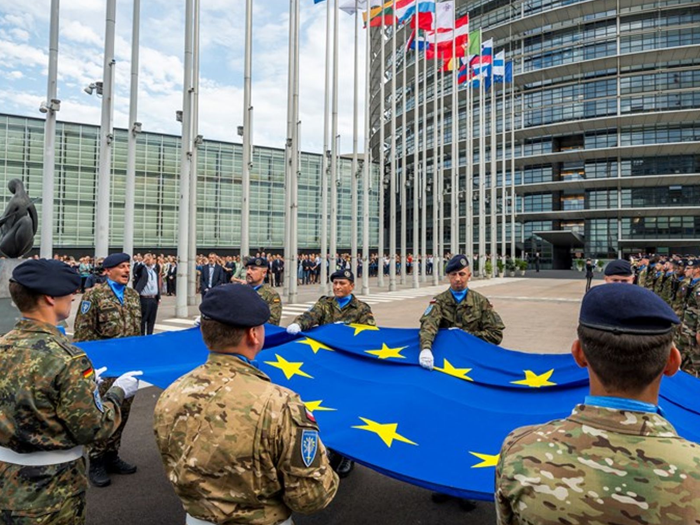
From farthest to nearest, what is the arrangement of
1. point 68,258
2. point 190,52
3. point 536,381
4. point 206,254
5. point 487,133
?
point 487,133
point 206,254
point 68,258
point 190,52
point 536,381

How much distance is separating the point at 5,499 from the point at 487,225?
60.8 meters

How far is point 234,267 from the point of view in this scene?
20236mm

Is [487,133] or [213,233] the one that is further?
[487,133]

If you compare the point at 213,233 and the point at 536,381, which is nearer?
the point at 536,381

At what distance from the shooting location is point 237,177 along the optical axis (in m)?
42.8

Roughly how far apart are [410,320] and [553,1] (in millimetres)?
52350

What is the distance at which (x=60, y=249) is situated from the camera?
37.1 metres

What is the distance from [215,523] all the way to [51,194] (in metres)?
13.2

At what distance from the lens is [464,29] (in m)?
28.4

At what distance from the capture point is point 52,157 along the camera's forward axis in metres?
13.0

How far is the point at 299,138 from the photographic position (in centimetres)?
2099

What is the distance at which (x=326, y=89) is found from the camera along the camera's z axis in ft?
69.6

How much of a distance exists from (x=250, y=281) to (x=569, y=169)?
53610 millimetres

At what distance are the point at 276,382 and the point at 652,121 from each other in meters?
56.6

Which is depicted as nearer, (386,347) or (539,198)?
(386,347)

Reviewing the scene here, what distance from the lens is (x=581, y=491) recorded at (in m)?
1.29

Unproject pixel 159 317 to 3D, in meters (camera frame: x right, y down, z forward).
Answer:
(-5.78, 1.71, 15.34)

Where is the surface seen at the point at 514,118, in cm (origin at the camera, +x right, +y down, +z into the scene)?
(1801, -1562, 5273)

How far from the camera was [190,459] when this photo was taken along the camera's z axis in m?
1.97

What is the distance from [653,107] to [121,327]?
184 ft

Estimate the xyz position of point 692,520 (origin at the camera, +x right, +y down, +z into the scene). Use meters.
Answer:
(0.88, 0.66, 1.18)

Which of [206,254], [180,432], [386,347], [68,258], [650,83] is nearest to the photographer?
[180,432]
